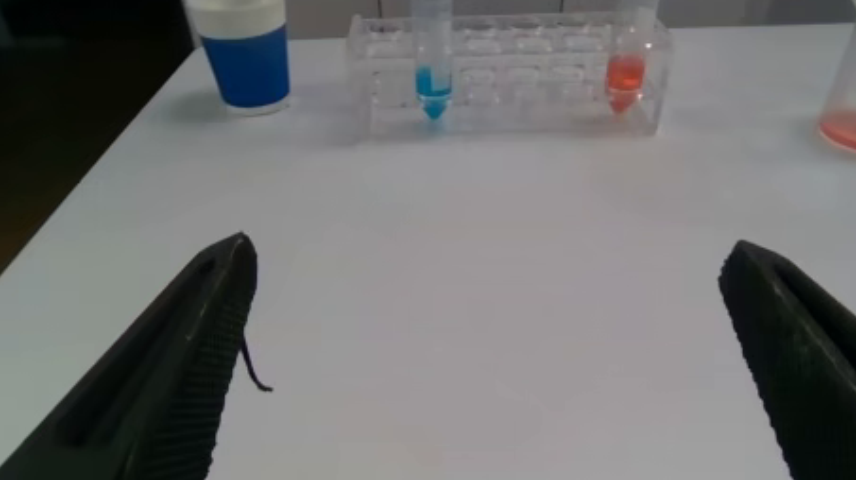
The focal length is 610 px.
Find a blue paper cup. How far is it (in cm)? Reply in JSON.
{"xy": [239, 10], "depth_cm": 46.0}
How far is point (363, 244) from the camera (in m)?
0.379
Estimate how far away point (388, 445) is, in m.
0.267
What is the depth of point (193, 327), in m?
0.089
